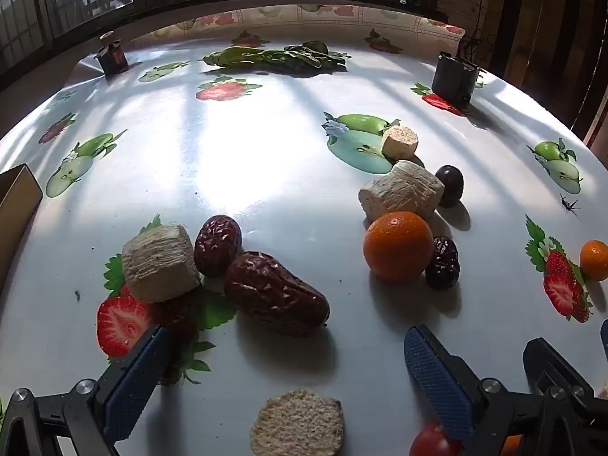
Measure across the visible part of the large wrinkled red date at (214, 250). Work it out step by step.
Actual size ≈ 2.9 cm
Opposite edges: (203, 274), (230, 217)
Size in the image = √((230 - 203)² + (274 - 217)²) = 63 px
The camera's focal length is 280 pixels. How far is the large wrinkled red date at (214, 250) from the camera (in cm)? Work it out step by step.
Depth = focal length × actual size / size in the image = 280 × 2.9 / 63 = 12.9 cm
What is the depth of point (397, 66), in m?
0.347
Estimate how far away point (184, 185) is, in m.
0.168
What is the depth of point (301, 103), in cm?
23.8
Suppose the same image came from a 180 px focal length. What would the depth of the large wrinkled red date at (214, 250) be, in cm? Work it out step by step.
Depth = focal length × actual size / size in the image = 180 × 2.9 / 63 = 8.3 cm
